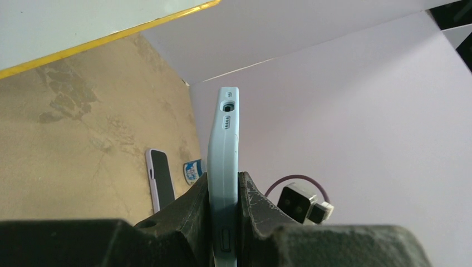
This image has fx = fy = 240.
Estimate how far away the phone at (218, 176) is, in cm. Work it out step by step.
True span ≈ 1.1 cm
Edge pixels: (208, 176), (237, 177)
Apparent span = √((237 - 208)² + (177 - 176)²) = 29 px
Depth = focal length · true span / apparent span = 240 · 1.1 / 29 = 9.1 cm
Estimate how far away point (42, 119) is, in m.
0.275
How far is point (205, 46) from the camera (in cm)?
75.8
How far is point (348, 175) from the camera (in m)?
0.749
